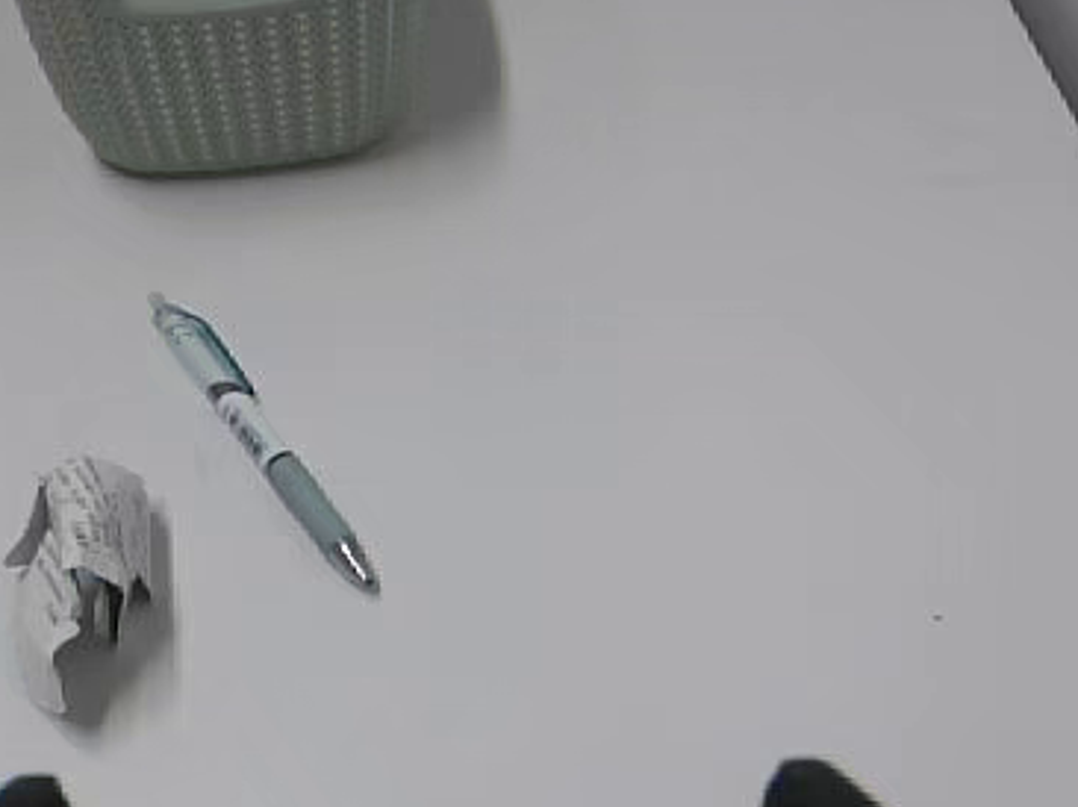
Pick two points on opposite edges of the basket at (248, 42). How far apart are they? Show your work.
Real size ~ 13.2 cm
Opposite edges: (36, 48), (419, 48)
Size in the image = 419 - 36 = 383 px
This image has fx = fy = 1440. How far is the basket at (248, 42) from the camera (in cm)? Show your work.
Depth = focal length * real size / size in the image = 1440 * 13.2 / 383 = 49.6 cm
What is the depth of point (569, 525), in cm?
43.1
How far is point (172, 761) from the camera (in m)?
0.386
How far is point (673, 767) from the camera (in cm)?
38.1
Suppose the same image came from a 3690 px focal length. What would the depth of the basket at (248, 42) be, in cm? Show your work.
Depth = focal length * real size / size in the image = 3690 * 13.2 / 383 = 127.2 cm
